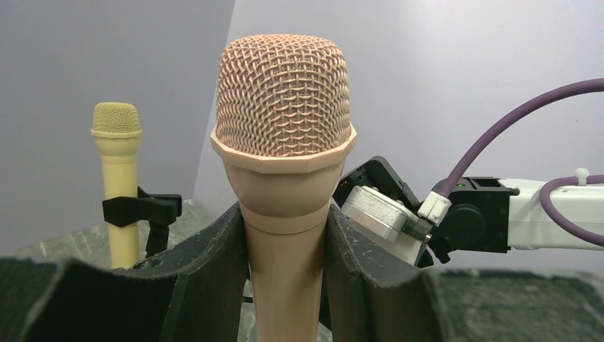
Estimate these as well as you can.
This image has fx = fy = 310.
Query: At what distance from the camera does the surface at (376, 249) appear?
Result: 9.1 cm.
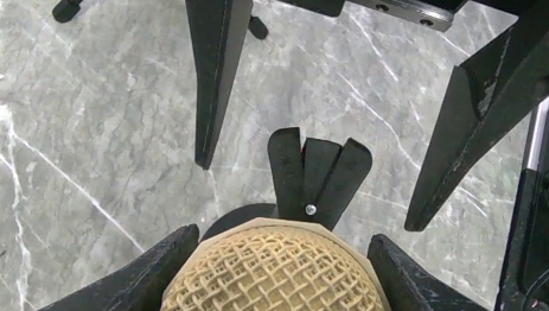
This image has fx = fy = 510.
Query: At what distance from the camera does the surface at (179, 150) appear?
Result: 42.6 cm.
